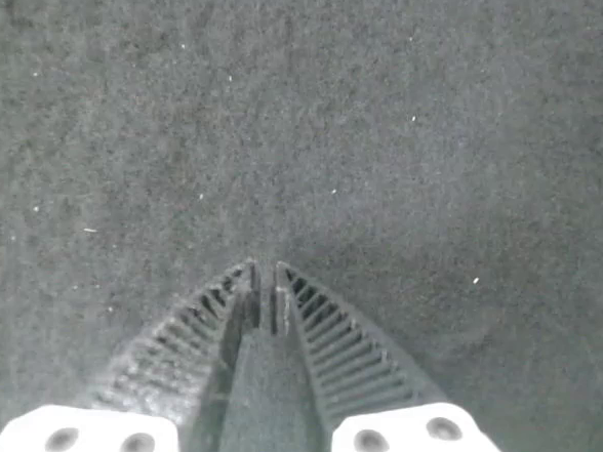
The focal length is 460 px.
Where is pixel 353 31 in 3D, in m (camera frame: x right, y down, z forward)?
(0.016, -0.061, 0.144)

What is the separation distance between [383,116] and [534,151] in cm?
4.7

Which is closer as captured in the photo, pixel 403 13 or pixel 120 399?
pixel 120 399

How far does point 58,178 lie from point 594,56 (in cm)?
16.6

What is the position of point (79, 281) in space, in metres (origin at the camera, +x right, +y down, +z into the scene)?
(-0.063, 0.016, 0.133)

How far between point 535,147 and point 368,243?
5.9 centimetres

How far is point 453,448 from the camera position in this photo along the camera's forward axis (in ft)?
0.256

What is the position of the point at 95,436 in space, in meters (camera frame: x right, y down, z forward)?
(-0.034, 0.035, 0.077)

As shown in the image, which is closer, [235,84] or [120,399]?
[120,399]

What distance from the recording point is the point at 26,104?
0.467ft

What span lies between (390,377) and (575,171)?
9.3 centimetres

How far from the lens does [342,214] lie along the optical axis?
13.6cm

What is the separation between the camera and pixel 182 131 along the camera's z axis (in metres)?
0.141

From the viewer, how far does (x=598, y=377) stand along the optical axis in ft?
0.446

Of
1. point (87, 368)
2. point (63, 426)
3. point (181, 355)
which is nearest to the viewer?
point (63, 426)

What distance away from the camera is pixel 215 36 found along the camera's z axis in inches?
5.60

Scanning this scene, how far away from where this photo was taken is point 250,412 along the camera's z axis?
0.136 m

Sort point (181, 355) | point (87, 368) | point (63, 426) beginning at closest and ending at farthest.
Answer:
point (63, 426) < point (181, 355) < point (87, 368)

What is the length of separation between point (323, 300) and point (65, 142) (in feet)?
0.301

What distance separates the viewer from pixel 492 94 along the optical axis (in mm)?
144

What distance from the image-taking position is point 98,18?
14.2 centimetres

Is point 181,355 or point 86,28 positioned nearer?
point 181,355

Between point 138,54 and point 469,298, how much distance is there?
0.124m
